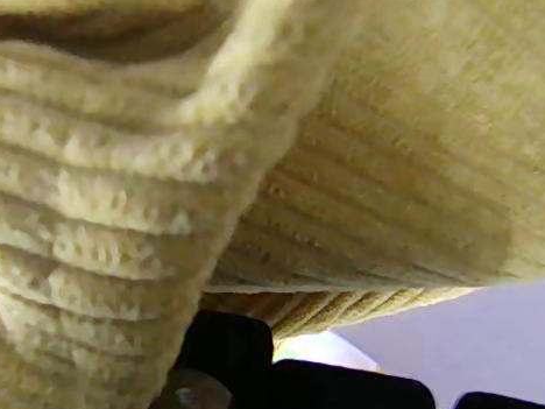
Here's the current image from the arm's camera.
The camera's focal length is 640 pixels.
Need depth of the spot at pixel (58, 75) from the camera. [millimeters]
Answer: That's 80 millimeters.
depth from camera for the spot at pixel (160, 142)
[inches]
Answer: 3.1 inches.
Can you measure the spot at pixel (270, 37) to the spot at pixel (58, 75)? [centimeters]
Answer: It comes to 2.7 centimeters.
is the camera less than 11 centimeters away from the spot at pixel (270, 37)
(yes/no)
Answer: Yes.
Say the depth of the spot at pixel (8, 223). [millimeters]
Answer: Close to 78 millimeters.
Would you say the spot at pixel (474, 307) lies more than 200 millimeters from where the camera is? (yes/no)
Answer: Yes.
